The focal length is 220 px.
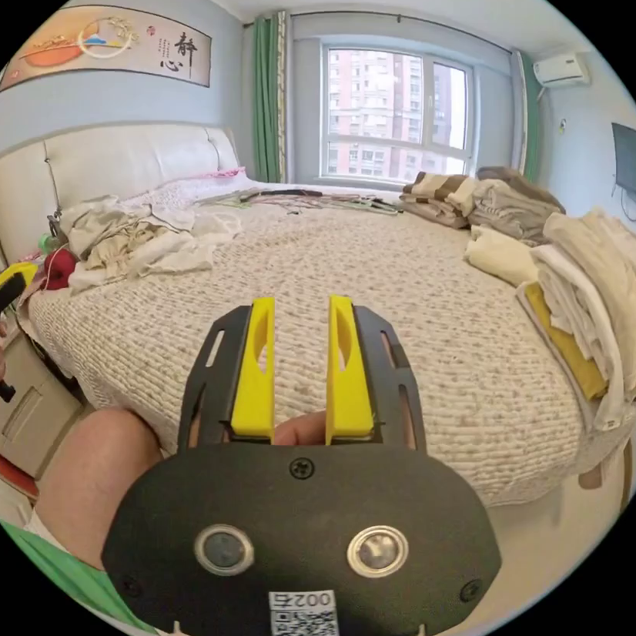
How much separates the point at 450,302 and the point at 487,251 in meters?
0.284

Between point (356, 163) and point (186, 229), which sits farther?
point (356, 163)

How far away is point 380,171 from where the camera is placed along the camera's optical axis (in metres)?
2.237

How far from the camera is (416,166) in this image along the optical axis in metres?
2.099

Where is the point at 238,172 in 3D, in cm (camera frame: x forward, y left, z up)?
(160.3, 71.6, 132.6)

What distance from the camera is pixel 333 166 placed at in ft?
7.553

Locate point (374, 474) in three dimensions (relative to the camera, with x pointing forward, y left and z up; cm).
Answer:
(4.6, -1.5, -4.0)

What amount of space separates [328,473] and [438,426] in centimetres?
20.6

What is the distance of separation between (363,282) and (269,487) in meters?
0.394

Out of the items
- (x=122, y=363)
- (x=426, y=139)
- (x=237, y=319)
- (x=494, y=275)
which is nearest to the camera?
(x=237, y=319)

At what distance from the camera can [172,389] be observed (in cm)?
21.6

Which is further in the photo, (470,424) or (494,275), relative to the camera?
(494,275)

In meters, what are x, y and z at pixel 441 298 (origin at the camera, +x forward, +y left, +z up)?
(0.367, -0.232, 0.034)

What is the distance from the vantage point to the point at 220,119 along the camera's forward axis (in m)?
1.429

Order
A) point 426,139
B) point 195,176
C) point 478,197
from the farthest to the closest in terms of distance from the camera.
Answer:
point 426,139 → point 195,176 → point 478,197

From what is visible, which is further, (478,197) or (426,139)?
(426,139)

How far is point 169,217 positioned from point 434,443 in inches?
28.71

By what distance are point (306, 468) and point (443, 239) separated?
834mm

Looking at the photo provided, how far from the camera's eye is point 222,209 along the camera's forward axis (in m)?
0.938

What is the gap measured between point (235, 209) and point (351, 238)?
69.7 centimetres

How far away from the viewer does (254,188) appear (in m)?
1.314

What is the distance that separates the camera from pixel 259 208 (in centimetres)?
95.7

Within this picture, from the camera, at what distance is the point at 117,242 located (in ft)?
1.283
